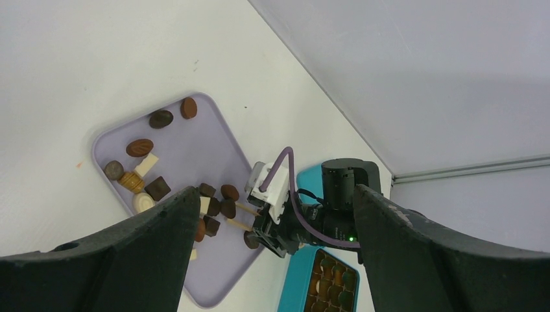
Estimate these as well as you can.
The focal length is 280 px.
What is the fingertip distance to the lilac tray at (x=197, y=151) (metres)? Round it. 0.35 m
